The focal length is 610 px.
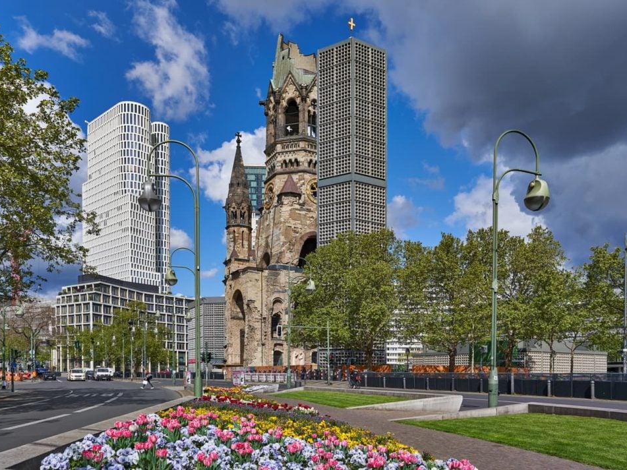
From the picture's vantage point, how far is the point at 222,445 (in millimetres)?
6668

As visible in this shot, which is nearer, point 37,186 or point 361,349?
point 37,186

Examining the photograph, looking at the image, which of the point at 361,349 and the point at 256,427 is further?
the point at 361,349

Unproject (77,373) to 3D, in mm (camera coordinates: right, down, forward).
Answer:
(-30573, 17940, 78822)

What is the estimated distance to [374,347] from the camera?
74.5 metres

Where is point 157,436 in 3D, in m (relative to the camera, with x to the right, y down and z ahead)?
(-1.77, 2.27, 6.88)

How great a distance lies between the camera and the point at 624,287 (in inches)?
1823

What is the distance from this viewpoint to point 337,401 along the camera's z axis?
26.8 metres

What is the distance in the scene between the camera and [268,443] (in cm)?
742

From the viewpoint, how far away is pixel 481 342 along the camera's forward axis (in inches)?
2072

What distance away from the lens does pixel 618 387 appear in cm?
2838

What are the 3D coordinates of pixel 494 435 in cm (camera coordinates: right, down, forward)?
(415, 459, 1398)

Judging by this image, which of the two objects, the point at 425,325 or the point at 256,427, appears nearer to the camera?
the point at 256,427

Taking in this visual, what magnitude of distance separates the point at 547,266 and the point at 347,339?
19.4m

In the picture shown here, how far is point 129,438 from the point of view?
6941 millimetres

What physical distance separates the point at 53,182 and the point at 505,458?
21.1 metres

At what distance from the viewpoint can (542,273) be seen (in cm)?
4988

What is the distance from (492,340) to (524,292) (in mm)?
35714

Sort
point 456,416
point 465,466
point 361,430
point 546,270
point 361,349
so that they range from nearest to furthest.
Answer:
1. point 465,466
2. point 361,430
3. point 456,416
4. point 546,270
5. point 361,349

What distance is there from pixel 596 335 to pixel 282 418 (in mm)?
45949

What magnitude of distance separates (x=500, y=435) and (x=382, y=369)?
1848 inches

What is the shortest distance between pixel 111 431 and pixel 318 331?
52909 millimetres

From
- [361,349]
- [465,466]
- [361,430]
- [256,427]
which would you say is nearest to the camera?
[465,466]
